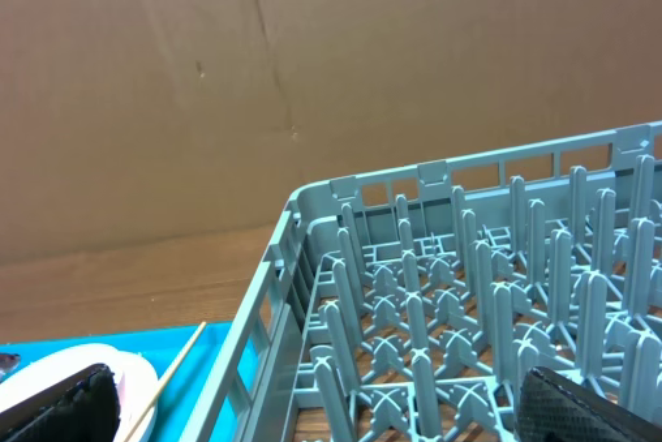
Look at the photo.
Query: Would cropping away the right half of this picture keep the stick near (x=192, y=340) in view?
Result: yes
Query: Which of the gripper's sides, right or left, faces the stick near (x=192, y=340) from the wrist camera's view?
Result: left
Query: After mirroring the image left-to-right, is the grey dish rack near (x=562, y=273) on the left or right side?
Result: left
